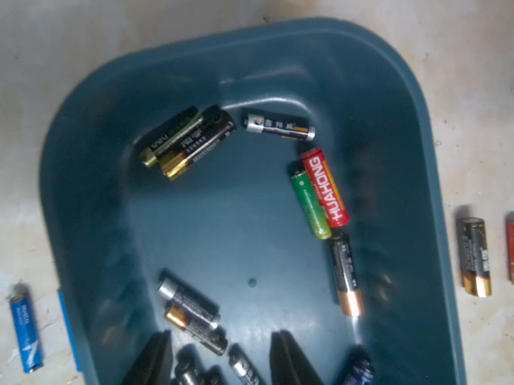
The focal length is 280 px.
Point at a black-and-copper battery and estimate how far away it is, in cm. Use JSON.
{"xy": [474, 258], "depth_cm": 19.2}
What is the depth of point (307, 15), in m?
0.182
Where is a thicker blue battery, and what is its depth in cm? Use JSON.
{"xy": [19, 300], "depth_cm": 16.6}
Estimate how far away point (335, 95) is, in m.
0.160
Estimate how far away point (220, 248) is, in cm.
18.1
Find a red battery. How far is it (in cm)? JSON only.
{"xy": [313, 159], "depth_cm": 17.3}
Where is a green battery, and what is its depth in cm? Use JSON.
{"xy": [302, 184], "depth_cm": 17.6}
